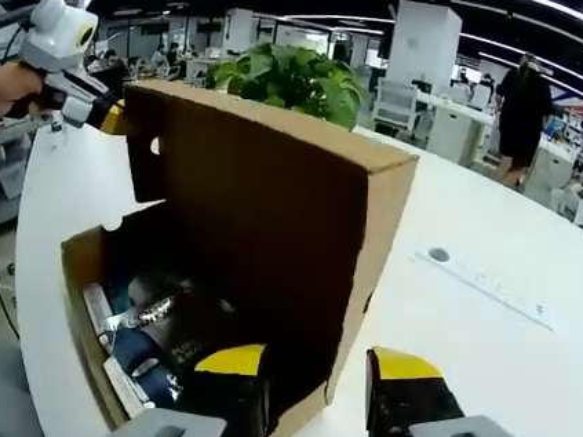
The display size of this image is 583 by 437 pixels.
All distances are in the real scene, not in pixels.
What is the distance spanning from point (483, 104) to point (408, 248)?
539.8cm

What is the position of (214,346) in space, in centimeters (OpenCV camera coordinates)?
(-6.5, 10.5, 21.9)

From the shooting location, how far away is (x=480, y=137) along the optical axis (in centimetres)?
266.4

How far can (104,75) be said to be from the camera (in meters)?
2.043

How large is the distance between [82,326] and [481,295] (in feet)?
1.694

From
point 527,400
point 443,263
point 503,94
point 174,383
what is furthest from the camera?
point 503,94

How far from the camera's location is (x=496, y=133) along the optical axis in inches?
89.93

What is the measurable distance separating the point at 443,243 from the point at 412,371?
1.529ft

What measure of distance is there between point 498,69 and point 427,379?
7.053 m

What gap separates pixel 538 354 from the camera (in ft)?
0.860

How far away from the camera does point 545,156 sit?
6.463 ft

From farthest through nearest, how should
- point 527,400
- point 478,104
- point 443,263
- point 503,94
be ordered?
1. point 478,104
2. point 503,94
3. point 443,263
4. point 527,400

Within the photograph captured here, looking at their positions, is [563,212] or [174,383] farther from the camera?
[563,212]

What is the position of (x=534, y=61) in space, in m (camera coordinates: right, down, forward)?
(2.156, -1.426, 1.646)

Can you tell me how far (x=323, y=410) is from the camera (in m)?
0.230

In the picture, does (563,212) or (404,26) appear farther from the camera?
(404,26)

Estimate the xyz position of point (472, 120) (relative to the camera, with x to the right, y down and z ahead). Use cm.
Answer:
(186.2, -102.0, 248.5)

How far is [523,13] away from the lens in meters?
2.695

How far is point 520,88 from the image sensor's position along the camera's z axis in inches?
69.21

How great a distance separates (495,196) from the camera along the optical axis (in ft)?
2.313

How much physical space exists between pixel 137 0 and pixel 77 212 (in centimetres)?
660.1

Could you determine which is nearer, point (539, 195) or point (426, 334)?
point (426, 334)

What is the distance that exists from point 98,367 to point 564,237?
38.56 inches
